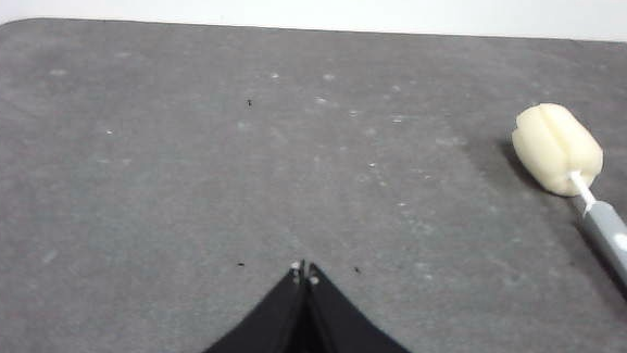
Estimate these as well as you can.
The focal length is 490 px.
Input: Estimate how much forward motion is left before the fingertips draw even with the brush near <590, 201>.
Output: About 223 millimeters, forward only.
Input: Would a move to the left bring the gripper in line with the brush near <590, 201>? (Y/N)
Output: N
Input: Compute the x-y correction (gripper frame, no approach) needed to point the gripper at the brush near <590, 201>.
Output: It's 204 millimeters right and 67 millimeters down in the gripper's frame.
